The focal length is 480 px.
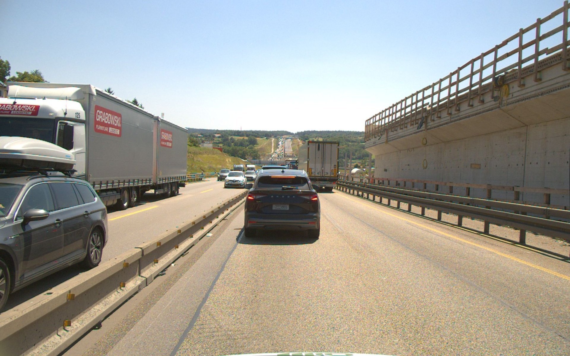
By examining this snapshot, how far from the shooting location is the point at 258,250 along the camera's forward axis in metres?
9.56

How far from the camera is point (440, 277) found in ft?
23.8

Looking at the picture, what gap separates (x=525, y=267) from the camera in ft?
27.0

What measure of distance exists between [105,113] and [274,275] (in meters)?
11.5

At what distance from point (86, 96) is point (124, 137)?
3.34m

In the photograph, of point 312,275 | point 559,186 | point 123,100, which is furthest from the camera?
point 123,100

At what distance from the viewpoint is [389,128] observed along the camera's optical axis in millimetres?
37582

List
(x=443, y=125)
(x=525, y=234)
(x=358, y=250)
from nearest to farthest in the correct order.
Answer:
1. (x=358, y=250)
2. (x=525, y=234)
3. (x=443, y=125)

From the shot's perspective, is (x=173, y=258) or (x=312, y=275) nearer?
(x=312, y=275)

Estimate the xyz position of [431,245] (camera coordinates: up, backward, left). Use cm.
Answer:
(-149, -1066, -315)

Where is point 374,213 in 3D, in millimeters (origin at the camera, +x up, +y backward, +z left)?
(-1460, -19219, -3385)

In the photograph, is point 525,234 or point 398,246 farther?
point 525,234

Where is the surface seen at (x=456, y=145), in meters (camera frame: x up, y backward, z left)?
(1.57, -26.36, -9.18)

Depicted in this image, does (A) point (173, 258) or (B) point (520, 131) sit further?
(B) point (520, 131)

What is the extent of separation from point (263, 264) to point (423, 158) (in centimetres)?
2626

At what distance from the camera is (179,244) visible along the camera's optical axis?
29.2 ft

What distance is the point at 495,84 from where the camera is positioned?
18.8 metres

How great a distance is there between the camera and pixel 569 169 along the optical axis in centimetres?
1600

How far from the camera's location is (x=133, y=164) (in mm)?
19653

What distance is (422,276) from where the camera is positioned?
729 centimetres

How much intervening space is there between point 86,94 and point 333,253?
33.7ft

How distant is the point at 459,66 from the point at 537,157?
6.71 m

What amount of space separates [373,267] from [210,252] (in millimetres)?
3231
